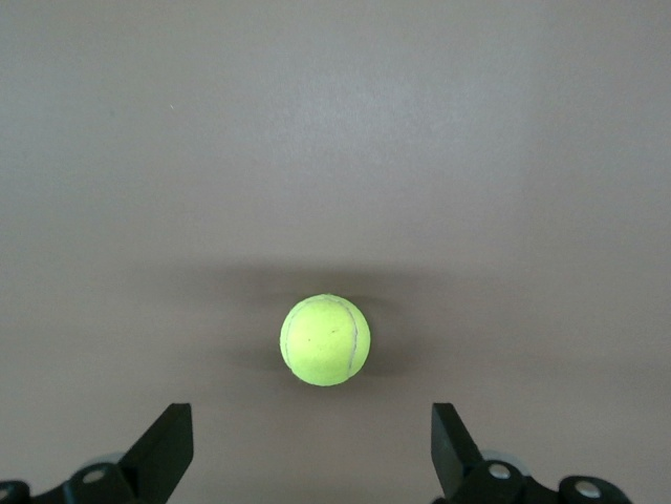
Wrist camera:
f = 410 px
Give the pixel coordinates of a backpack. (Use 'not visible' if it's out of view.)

not visible

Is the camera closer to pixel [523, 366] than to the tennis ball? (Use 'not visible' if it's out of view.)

no

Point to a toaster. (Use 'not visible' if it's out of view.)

not visible

